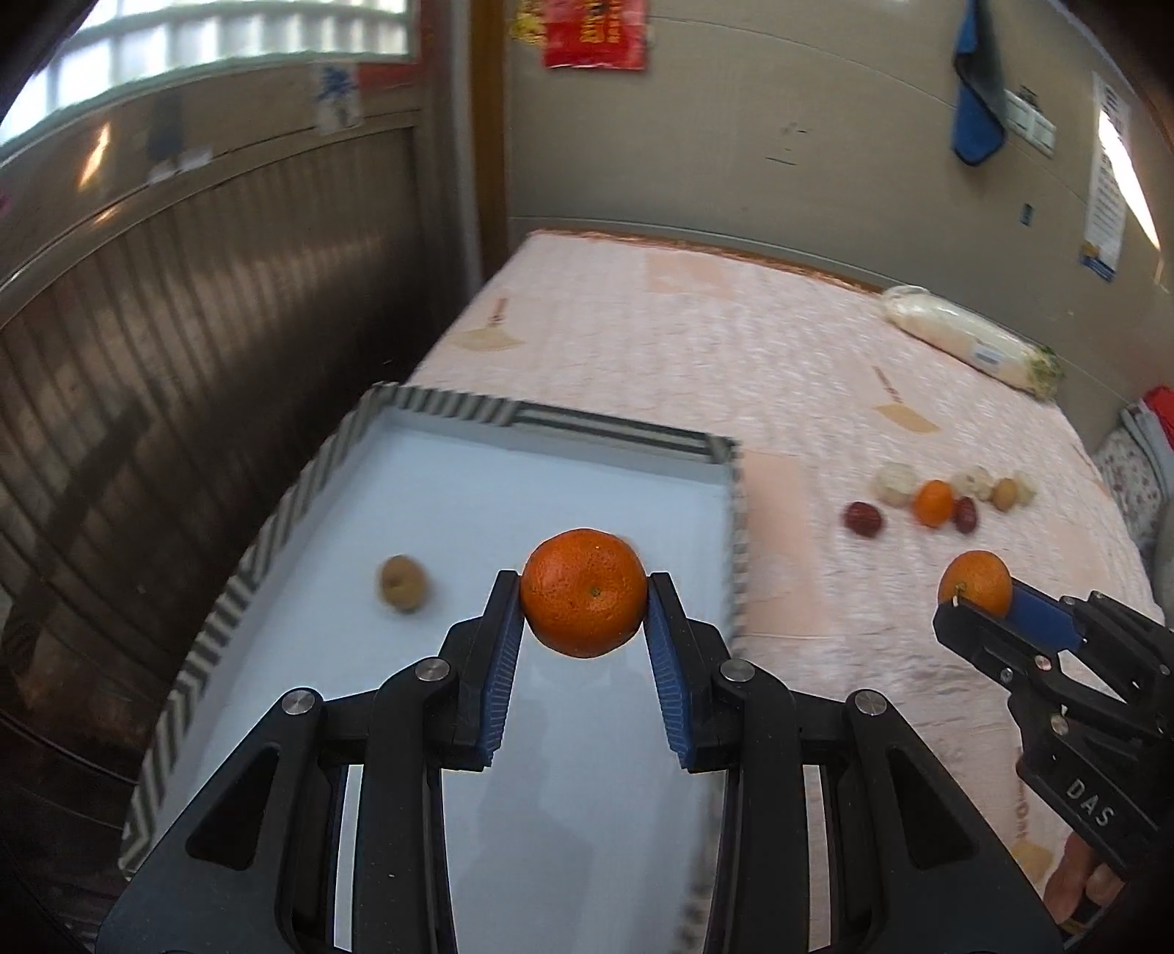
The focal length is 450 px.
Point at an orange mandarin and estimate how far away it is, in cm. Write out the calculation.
Pixel: (582, 591)
Opposite edges: (583, 528), (583, 658)
Span in the image = 658 - 528 = 130 px
True span ≈ 3.3 cm
Distance from the camera = focal length * true span / span in the image = 450 * 3.3 / 130 = 11.4 cm
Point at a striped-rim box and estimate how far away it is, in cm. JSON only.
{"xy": [557, 420], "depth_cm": 25.4}
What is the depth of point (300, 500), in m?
0.20
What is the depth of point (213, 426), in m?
0.27
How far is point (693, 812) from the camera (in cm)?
13.9
